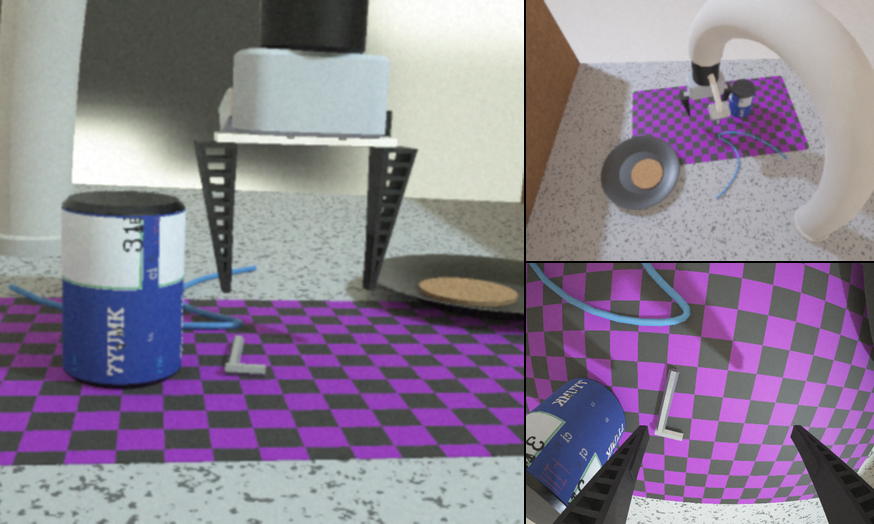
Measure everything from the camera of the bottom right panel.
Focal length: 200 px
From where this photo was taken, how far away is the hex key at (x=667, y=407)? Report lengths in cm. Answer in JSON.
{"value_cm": 16.2}
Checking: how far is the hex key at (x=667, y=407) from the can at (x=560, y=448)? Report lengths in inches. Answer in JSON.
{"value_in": 3.6}
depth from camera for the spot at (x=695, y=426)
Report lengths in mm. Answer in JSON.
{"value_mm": 178}
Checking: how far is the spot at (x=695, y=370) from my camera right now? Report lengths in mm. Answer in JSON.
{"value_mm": 155}
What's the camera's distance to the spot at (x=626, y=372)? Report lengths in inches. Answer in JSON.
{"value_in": 6.1}
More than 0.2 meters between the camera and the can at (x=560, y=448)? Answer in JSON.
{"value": false}
